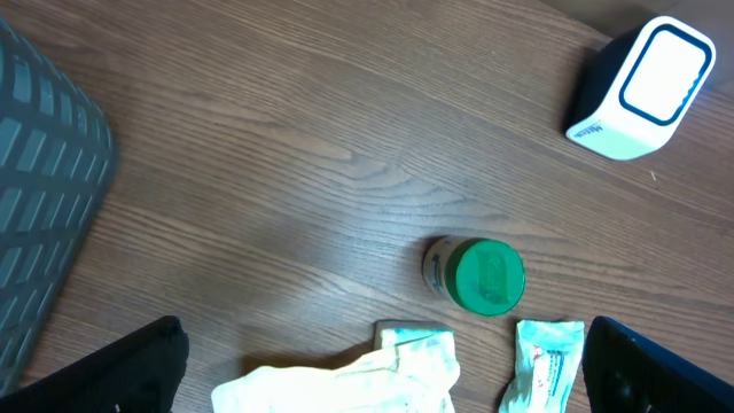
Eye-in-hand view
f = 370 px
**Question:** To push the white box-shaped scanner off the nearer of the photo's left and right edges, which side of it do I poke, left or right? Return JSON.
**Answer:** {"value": "left"}

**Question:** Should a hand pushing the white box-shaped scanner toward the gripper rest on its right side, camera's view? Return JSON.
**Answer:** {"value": "yes"}

